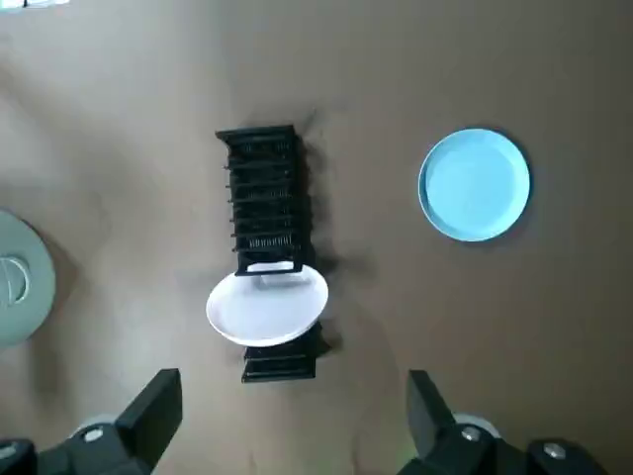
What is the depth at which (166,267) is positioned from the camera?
2.231 ft

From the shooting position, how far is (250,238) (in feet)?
2.03

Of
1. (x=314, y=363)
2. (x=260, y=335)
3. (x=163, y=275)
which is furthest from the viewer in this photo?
(x=163, y=275)

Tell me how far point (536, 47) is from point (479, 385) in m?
0.59

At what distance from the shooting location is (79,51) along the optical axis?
2.130 ft

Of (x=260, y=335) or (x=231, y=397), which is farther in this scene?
(x=231, y=397)

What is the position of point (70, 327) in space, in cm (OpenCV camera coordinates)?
(-45.2, 16.1, 69.5)

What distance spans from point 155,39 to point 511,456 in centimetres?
74.9

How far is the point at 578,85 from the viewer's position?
63.1 centimetres

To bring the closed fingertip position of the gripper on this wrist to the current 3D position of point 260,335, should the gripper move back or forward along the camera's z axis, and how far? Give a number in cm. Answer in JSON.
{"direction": "forward", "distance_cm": 37.6}

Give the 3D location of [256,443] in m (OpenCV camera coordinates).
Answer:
(-0.113, 0.379, 0.706)

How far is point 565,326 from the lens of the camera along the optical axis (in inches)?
26.37

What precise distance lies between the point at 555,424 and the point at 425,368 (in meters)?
0.26

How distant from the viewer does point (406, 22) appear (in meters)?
0.63

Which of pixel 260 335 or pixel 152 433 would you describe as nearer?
pixel 152 433

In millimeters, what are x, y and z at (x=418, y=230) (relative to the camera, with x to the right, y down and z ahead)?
(174, -16, 661)

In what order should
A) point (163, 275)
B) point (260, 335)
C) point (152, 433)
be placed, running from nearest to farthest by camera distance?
point (152, 433) < point (260, 335) < point (163, 275)

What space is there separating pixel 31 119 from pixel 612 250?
1.03 metres

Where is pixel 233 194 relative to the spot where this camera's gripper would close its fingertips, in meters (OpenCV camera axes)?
(-0.126, -0.126, 0.458)

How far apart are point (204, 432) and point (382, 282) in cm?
43.2

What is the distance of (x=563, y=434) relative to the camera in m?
0.69

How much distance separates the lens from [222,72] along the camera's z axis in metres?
0.65

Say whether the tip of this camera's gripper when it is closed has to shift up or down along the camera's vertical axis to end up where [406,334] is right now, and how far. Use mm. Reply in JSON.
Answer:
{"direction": "down", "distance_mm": 115}

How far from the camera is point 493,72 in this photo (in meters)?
0.63

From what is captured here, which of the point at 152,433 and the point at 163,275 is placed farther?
the point at 163,275

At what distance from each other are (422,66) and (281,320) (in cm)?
47.3

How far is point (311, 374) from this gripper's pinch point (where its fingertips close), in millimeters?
492
